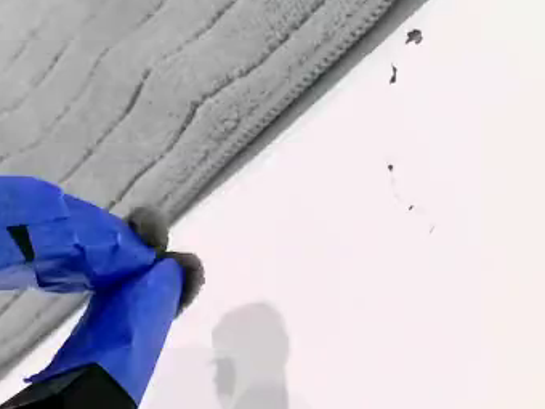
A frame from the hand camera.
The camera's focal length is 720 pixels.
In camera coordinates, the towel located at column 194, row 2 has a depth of 204 mm.
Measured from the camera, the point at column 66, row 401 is 93 mm away.
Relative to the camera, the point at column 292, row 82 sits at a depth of 167 mm.
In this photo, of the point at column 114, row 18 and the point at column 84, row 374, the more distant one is the point at column 114, row 18.
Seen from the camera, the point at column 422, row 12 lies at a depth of 153 mm.
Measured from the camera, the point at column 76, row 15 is 251 mm away.
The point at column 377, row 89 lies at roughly 154 mm from the camera.
